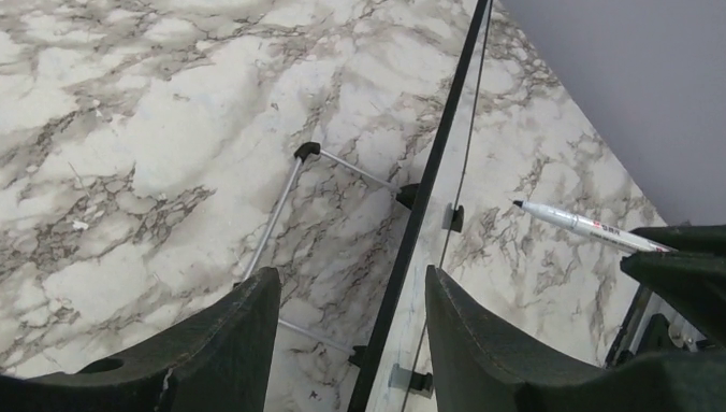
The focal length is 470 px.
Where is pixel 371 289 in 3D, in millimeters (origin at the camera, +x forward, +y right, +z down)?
(391, 7, 71)

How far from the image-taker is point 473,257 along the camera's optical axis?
46.4 centimetres

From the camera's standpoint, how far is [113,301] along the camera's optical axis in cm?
29.4

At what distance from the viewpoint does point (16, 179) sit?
29.6 centimetres

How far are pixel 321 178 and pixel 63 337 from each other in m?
0.221

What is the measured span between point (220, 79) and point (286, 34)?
0.310 ft

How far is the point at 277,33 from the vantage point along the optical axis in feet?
1.482

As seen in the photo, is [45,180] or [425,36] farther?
[425,36]

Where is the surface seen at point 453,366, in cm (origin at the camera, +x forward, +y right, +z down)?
(9.6, 1.9, 3.4)

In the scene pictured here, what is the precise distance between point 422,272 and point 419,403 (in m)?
0.180

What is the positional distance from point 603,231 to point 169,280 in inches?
10.63

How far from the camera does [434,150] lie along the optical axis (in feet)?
0.680

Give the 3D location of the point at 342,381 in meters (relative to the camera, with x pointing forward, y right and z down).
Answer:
(0.347, -0.016, 0.132)

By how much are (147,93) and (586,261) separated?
50.3 centimetres

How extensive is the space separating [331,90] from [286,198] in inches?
5.40

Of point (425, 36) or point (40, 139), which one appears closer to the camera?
point (40, 139)

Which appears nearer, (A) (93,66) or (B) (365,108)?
(A) (93,66)

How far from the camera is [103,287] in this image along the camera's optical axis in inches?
11.62

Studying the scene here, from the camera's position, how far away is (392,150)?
46.7 centimetres

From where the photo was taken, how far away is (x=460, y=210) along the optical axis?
43.5 cm

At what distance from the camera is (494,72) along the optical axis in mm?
615

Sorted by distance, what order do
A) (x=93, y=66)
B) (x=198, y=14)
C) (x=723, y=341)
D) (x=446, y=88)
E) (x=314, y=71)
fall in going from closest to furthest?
(x=723, y=341) → (x=93, y=66) → (x=198, y=14) → (x=314, y=71) → (x=446, y=88)

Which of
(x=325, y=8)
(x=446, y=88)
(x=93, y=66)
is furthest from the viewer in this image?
(x=446, y=88)
